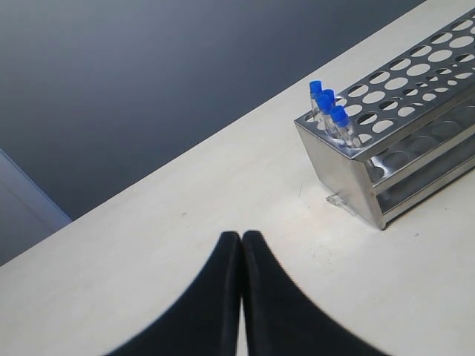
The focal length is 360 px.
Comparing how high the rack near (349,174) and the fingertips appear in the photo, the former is higher.
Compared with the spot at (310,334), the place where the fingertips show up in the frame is higher.
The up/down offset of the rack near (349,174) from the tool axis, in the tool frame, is 5.7 cm down.
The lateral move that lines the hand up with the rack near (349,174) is 10.2 cm right.
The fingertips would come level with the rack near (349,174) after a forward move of 21.0 cm.
